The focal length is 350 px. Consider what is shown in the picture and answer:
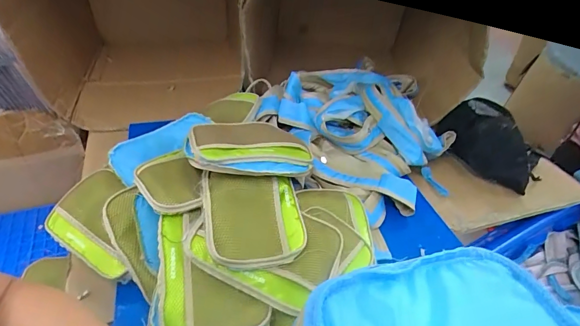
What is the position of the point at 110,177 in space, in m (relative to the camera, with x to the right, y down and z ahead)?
(-0.283, 0.023, 0.552)

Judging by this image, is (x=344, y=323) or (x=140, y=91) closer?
(x=344, y=323)

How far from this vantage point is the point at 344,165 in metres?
0.707

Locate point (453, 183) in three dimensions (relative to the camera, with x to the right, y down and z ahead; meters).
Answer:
(0.369, 0.046, 0.791)

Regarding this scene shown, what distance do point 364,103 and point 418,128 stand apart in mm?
139

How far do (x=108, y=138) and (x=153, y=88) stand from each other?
0.350 metres

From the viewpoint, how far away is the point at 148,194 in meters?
0.486

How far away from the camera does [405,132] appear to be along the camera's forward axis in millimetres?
737

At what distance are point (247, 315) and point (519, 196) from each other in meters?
0.651

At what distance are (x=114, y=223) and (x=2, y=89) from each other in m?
0.614

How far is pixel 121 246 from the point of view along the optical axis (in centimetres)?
47.6

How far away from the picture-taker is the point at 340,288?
8.16 inches

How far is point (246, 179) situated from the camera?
20.33 inches

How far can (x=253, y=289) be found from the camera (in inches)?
17.37

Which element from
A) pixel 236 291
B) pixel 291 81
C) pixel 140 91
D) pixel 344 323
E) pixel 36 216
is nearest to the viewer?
pixel 344 323

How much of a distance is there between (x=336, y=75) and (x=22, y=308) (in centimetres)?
80.5

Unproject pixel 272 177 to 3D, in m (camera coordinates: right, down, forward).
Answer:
(-0.027, 0.021, 0.524)

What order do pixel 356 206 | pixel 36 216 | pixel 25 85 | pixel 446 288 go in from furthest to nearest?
pixel 36 216 → pixel 25 85 → pixel 356 206 → pixel 446 288

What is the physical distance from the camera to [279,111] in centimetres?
73.8

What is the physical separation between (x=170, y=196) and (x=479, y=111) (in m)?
0.799

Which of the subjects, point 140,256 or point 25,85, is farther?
point 25,85

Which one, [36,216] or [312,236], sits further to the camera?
[36,216]

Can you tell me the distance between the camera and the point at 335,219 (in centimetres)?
53.6
